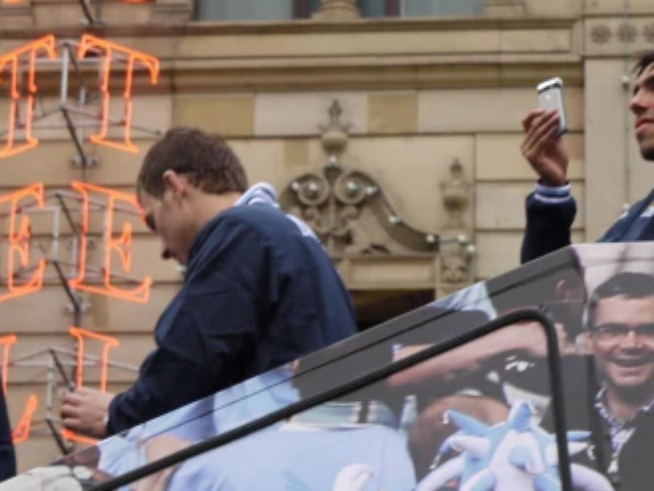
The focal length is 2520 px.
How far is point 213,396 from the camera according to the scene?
206 inches

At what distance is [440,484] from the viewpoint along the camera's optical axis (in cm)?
504

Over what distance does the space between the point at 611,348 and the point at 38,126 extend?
16.5m

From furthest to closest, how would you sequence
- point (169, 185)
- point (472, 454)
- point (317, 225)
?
point (317, 225) > point (169, 185) > point (472, 454)

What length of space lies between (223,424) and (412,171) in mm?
15753

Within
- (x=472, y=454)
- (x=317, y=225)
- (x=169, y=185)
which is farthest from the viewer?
(x=317, y=225)

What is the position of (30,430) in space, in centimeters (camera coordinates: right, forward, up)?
(-237, 2023, -148)

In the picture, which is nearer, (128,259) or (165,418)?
(165,418)

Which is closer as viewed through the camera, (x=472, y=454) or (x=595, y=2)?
(x=472, y=454)

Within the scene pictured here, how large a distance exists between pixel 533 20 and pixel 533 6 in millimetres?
235

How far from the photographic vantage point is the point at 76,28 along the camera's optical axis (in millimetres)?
21525

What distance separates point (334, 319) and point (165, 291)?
48.6 ft

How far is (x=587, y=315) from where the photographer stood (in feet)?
17.0

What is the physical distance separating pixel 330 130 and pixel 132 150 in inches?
66.3

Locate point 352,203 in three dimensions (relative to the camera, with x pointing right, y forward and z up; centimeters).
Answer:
(21, 2076, 34)

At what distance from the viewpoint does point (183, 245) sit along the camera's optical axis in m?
6.51

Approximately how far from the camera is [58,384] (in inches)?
805

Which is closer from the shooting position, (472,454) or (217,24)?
(472,454)

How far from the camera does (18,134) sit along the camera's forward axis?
21.3 metres

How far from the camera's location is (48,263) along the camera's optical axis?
20857 millimetres

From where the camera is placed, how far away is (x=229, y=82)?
21.3m

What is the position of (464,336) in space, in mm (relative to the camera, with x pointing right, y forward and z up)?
(283, 5185, -188)

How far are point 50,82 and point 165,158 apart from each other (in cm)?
1508
